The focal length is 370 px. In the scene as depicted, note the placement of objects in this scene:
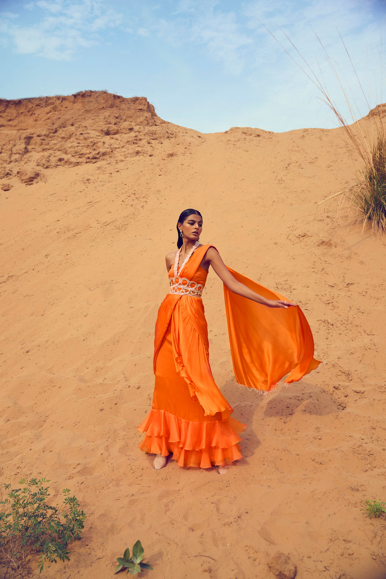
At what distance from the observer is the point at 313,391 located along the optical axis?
12.3 feet

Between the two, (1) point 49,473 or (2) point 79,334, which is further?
(2) point 79,334

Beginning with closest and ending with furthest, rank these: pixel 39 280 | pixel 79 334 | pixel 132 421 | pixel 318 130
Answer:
pixel 132 421, pixel 79 334, pixel 39 280, pixel 318 130

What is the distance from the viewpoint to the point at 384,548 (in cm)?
199

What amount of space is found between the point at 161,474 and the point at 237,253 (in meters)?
4.20

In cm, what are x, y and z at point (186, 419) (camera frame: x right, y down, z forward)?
(-5, 100, 285)

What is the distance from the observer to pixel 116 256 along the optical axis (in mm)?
7121

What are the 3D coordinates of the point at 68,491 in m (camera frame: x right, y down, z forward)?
(-0.77, 1.25, 2.28)

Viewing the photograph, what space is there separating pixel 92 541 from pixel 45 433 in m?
1.58

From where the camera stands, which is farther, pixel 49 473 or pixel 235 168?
pixel 235 168

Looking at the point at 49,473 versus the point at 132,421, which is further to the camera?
the point at 132,421

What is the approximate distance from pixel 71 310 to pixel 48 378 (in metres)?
1.60

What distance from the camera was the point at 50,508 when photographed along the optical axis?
2182mm

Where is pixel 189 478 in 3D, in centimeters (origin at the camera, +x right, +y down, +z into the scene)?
(-3, 140, 273)

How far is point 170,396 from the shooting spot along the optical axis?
2.90m

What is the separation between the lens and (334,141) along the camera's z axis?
10289mm

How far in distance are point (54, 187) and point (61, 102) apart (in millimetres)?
4330

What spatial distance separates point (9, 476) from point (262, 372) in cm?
219

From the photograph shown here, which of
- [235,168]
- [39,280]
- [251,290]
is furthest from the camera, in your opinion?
[235,168]

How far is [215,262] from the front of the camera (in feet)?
9.69

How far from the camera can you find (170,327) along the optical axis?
2.97m

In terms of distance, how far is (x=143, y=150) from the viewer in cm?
1160

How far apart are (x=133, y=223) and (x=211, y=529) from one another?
680cm
